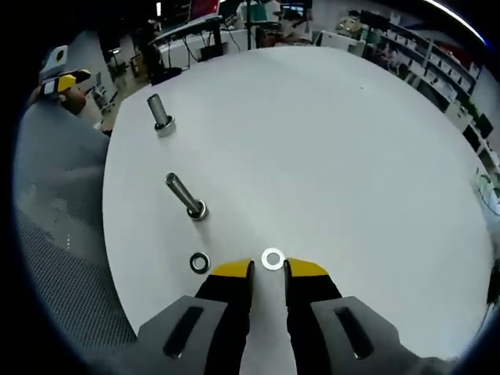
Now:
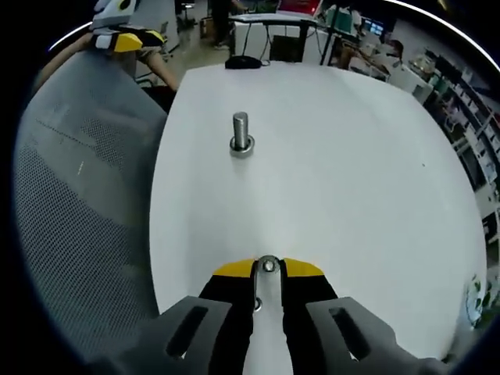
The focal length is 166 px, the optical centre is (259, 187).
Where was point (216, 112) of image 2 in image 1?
[146, 116]
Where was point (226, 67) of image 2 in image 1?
[153, 84]
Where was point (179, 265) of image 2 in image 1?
[126, 247]
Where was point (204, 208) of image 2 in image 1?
[140, 186]
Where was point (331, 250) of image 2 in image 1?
[277, 174]
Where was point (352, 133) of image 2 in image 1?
[273, 84]
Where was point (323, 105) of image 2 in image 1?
[240, 75]
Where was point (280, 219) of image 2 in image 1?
[208, 166]
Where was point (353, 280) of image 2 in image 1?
[325, 200]
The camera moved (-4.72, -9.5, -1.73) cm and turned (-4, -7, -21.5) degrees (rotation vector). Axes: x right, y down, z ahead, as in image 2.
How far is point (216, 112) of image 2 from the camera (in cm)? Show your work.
Match in image 1: (146, 116)
Lens distortion: too large to triangulate
Depth ≈ 30.2 cm
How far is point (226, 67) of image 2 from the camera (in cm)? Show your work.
Match in image 1: (153, 84)
Lens distortion: too large to triangulate
Depth ≈ 41.2 cm
